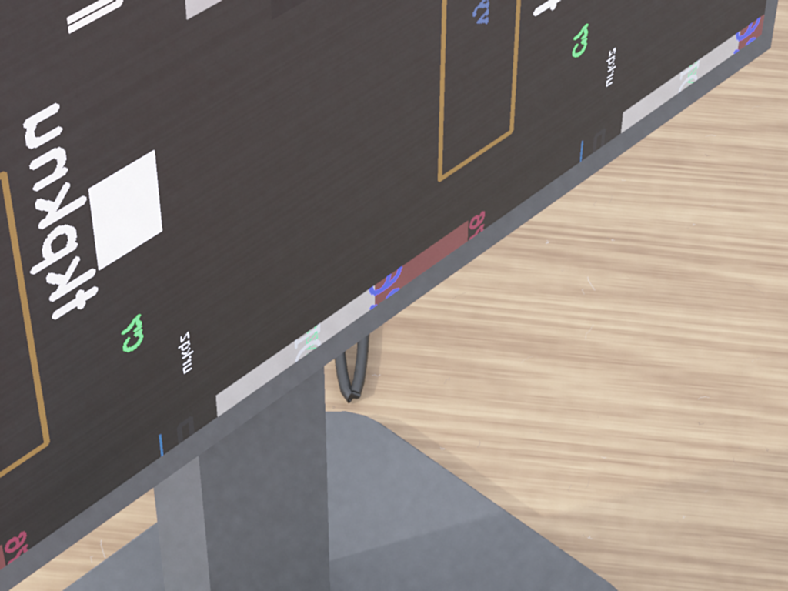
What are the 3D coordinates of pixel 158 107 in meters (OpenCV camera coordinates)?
(-0.060, -0.048, 0.521)

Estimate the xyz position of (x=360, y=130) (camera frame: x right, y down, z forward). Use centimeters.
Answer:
(-1.0, -4.8, 59.3)

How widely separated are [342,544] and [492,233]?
6.07 inches

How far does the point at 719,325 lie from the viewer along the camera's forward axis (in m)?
0.873

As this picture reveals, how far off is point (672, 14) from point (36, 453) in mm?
279

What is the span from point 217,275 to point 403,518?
229 mm

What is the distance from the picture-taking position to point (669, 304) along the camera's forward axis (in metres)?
0.883

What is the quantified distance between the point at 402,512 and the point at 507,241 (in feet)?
0.582

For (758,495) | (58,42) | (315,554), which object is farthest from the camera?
(758,495)

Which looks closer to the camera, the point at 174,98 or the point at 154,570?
the point at 174,98

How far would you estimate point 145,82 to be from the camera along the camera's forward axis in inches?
20.18

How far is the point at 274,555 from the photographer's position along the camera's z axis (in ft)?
2.282

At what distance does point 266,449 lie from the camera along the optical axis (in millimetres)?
659

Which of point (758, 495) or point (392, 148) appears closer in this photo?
point (392, 148)

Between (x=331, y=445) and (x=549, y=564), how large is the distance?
10.3 centimetres

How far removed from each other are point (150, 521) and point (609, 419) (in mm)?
191

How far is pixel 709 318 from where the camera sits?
2.875 ft

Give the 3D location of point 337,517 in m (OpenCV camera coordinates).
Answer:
(-0.022, 0.085, 0.779)

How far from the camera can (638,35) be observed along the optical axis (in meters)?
0.688

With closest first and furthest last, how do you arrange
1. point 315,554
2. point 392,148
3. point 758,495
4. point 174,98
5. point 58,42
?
point 58,42
point 174,98
point 392,148
point 315,554
point 758,495

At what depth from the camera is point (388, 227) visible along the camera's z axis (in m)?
0.630

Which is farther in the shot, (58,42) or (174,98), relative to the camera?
(174,98)

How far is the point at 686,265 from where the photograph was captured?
90.1 cm
